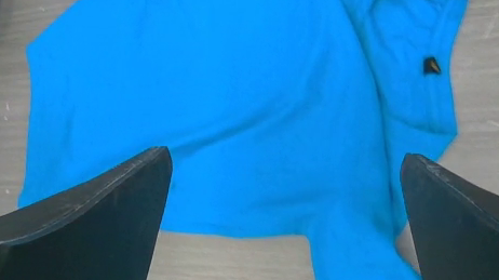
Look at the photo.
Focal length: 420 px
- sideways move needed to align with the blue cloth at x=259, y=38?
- left 3.3 cm
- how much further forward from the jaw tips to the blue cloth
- 27.9 cm
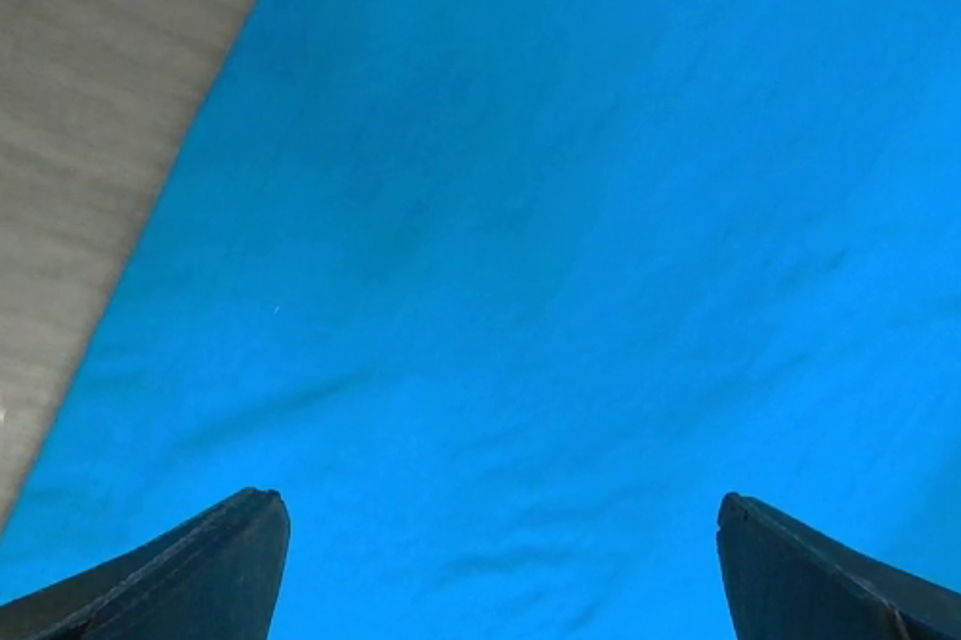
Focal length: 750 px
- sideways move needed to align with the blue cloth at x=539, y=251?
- right 1.1 cm
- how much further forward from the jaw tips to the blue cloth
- 9.7 cm
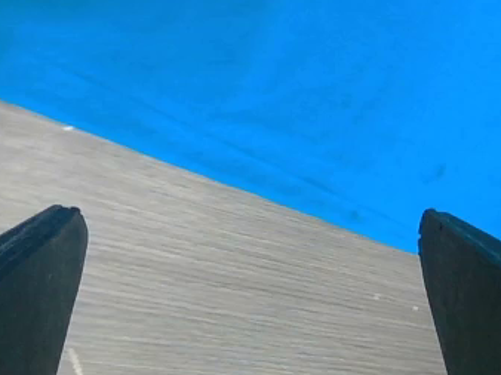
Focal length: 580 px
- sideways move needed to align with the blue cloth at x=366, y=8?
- right 5.1 cm
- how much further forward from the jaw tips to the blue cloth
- 13.3 cm
